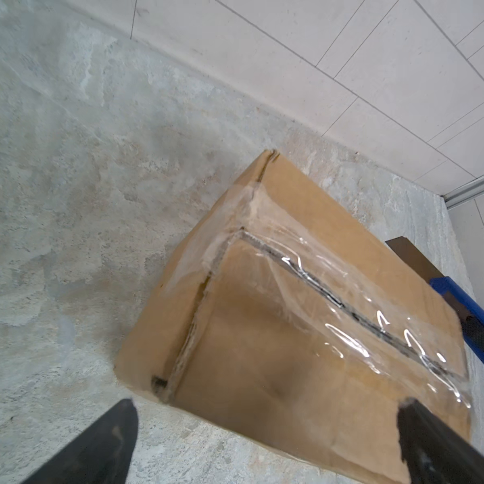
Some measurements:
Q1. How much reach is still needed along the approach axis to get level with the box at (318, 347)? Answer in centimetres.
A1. 3.0 centimetres

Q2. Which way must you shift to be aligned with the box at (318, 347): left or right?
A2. right

